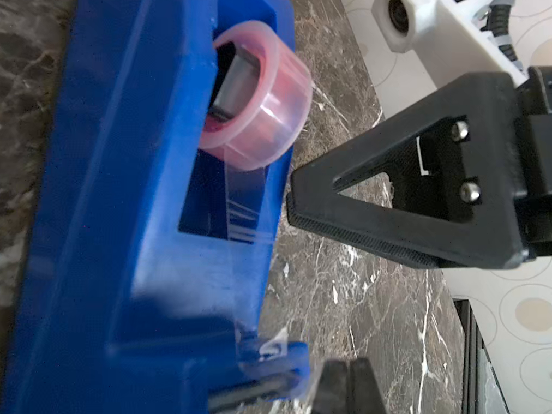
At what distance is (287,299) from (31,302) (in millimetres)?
128

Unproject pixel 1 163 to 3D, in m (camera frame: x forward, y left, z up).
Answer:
(0.129, 0.082, 0.013)

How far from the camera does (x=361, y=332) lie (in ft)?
0.903

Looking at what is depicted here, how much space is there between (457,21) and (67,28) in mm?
161

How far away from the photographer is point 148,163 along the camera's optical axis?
0.099 meters

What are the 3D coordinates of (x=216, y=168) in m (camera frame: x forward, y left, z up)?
(0.130, 0.019, 0.013)

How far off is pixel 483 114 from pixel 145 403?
0.126m

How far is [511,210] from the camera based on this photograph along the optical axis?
0.113 m

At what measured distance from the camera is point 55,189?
12.5 centimetres

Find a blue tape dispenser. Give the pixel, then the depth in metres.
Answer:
[140, 194], 0.098 metres

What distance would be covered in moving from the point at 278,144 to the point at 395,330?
0.259 meters

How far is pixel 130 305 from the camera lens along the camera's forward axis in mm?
95

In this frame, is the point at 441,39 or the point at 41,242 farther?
the point at 441,39

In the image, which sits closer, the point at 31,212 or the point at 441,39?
the point at 31,212

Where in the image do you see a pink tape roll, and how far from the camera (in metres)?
(259, 109), 0.112 metres

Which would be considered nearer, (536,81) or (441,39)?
(536,81)

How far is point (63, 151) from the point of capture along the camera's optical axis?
0.127 m

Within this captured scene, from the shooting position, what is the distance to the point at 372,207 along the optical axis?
130 millimetres

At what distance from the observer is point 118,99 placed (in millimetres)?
114
